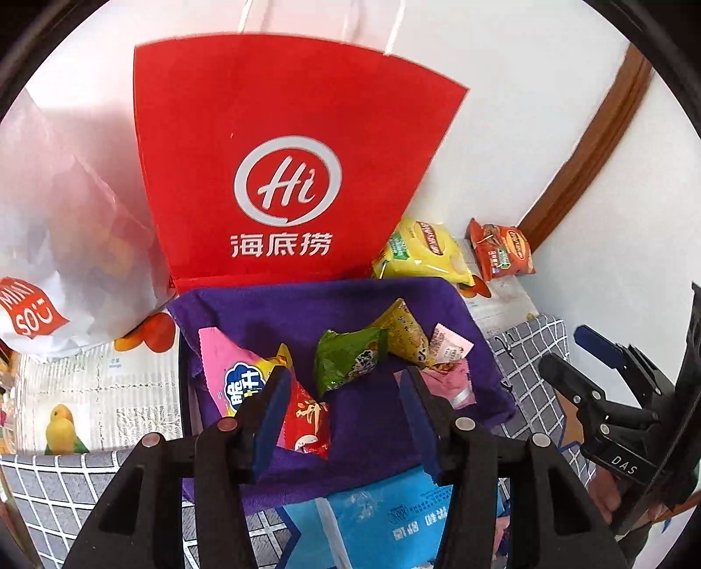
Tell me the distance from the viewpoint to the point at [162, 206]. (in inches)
Approx. 6 inches

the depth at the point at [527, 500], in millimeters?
Approx. 46 millimeters

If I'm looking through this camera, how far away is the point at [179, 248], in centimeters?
Approx. 20 centimeters

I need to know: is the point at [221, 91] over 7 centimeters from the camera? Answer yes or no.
Yes

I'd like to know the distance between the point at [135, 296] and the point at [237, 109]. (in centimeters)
Approx. 20 centimeters

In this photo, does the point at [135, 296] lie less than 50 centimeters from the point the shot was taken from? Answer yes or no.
Yes

